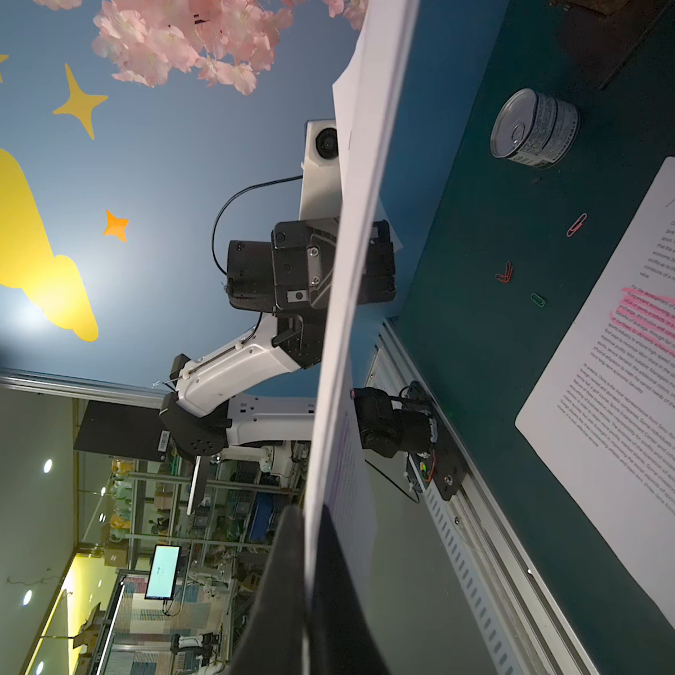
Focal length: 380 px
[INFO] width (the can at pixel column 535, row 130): 9 centimetres
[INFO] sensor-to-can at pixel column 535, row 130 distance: 44 centimetres
